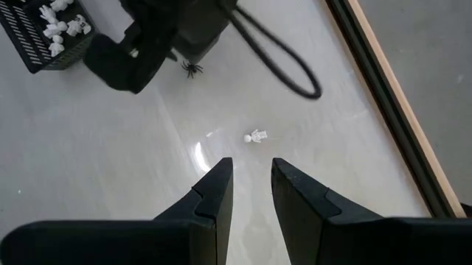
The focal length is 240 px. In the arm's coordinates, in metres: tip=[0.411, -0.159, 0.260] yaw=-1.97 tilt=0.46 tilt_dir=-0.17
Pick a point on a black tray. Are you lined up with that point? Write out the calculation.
Black tray: at (40, 44)
Going straight down, the gripper lands at: (260, 160)
Offset right in the picture ≈ -0.342 m
Offset up in the picture ≈ 0.181 m
Picture right, in the arm's axes = (cos(yaw), sin(yaw)) = (cos(-1.97), sin(-1.97)) = (-0.389, -0.921)
Picture up, in the arm's axes = (-sin(yaw), cos(yaw)) = (0.921, -0.389)
Move = offset right × picture right + offset up × picture up = -0.342 × (-0.389, -0.921) + 0.181 × (0.921, -0.389) = (0.300, 0.245) m
Goal = tip + move = (0.411, -0.159) + (0.300, 0.245) = (0.711, 0.086) m
Distance to move = √(0.300² + 0.245²) = 0.387 m
Lined up (within 0.02 m)? 0.387 ≥ 0.02, so no
